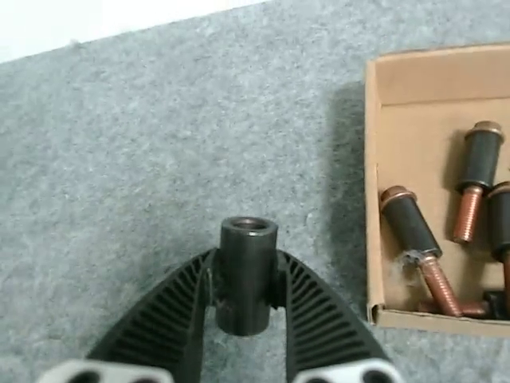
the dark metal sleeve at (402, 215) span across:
1.6 cm
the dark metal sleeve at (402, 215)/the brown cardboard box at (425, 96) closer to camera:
the dark metal sleeve
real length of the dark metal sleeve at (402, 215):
3.3 cm
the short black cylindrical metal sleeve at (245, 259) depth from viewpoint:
11.9 cm
